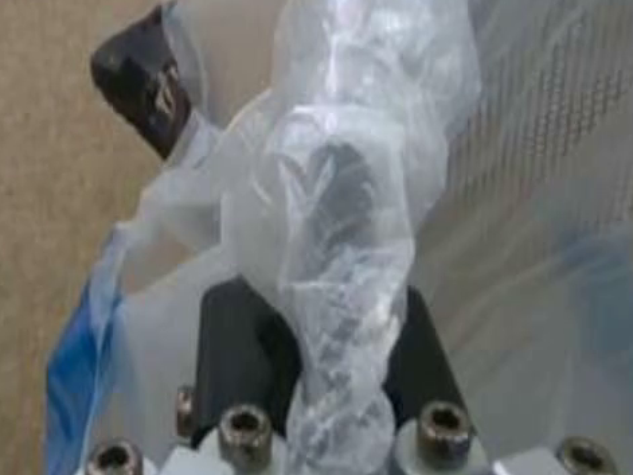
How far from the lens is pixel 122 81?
0.703 ft

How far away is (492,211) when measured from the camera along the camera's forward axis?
0.710 ft

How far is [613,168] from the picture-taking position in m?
0.209

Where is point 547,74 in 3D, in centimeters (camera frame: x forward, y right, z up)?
(19.0, 6.3, 3.3)

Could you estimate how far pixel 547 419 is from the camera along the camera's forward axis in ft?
0.786

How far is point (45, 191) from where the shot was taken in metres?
0.447

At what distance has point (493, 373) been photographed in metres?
0.236

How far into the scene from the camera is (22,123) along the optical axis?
471 millimetres

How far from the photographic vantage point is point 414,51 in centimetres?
11.1

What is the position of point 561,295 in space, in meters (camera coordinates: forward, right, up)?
(0.227, 0.080, -0.015)

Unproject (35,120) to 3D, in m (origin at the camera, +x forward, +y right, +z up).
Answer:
(0.475, -0.207, 0.065)

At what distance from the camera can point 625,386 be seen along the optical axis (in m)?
0.232
